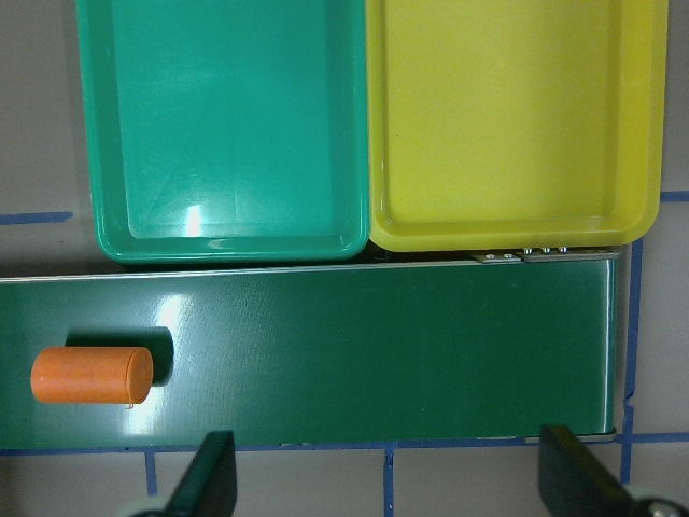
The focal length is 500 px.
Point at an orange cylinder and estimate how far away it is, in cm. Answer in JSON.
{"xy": [68, 374], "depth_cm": 40.2}
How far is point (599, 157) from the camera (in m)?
0.461
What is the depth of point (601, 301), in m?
0.413
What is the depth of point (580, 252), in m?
0.417
